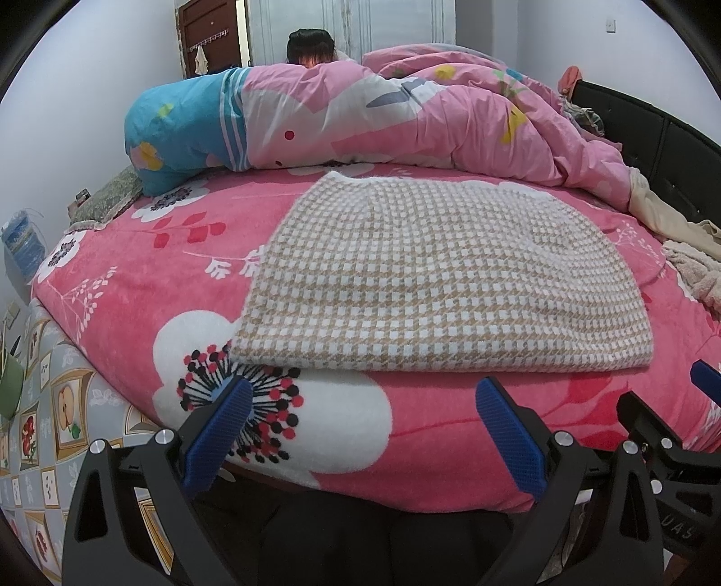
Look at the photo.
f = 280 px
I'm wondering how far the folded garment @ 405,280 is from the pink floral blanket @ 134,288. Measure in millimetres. Approx. 371 mm.
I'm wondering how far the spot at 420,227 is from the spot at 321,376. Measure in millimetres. Approx. 183 mm.
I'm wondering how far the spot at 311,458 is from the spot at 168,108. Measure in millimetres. Approx. 759 mm.
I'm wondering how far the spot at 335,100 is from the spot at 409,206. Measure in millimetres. Approx. 306 mm.
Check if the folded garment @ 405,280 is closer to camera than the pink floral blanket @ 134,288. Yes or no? Yes.
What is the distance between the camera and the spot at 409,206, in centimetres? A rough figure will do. Approx. 31 cm.
